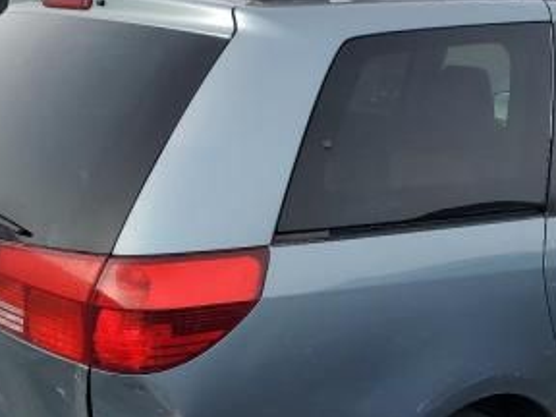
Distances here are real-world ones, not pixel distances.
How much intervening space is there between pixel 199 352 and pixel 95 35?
0.94 m

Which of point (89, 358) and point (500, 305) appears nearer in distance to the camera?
point (89, 358)

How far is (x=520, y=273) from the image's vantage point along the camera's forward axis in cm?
249

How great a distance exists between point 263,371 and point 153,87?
692 mm

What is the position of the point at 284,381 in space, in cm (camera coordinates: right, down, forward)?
(1, 37, 211)

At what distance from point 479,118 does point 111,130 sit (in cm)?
97

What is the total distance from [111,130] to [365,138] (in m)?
0.59

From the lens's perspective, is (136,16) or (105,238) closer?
(105,238)

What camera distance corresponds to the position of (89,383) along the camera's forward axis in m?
2.08

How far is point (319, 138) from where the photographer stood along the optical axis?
227 cm

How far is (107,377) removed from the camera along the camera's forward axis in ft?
6.76

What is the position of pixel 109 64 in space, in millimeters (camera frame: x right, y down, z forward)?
(-404, -346, 2443)

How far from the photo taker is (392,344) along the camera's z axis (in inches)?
88.6

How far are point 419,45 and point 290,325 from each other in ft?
2.78

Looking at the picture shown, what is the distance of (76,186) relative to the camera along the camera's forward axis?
225 centimetres

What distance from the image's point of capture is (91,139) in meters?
2.30

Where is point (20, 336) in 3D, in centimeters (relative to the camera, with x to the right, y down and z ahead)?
(-57, 29, 223)

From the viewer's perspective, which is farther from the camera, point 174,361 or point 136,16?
point 136,16

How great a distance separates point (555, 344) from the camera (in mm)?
2587

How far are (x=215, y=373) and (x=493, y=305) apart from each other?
78 cm

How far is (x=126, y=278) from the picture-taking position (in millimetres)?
2047
